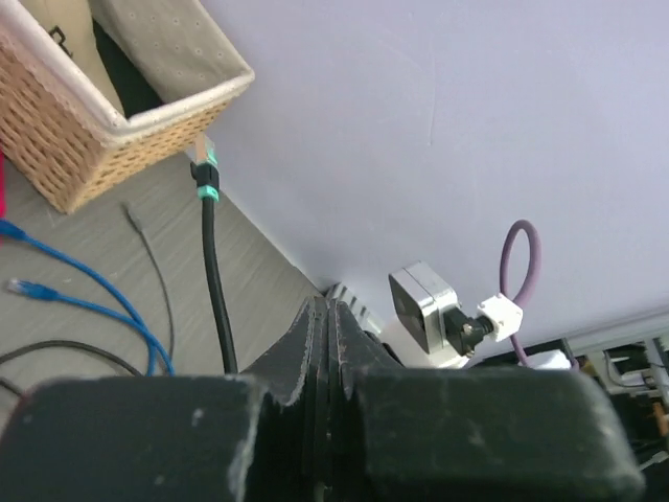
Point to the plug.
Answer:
[204,162]

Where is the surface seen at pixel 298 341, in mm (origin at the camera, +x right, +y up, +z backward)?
(-9, -21, -96)

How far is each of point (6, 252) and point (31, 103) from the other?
0.157 metres

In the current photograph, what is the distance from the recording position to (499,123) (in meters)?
0.536

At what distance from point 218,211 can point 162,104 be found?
0.627 ft

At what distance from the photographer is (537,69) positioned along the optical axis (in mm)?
488

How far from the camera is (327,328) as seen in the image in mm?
105

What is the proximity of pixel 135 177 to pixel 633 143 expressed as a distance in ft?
2.153

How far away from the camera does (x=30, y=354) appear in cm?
40.7

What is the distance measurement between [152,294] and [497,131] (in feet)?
1.633

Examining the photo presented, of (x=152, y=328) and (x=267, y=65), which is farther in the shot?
(x=267, y=65)

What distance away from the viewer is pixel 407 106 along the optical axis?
21.90 inches

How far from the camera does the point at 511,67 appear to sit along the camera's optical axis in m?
0.495

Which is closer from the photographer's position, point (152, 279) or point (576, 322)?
point (152, 279)

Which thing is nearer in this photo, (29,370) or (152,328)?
(29,370)

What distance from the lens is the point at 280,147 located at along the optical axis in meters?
0.645

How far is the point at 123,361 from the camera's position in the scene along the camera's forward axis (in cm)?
46.4

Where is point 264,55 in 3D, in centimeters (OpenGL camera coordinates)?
(-9.9, 27.6, -57.2)
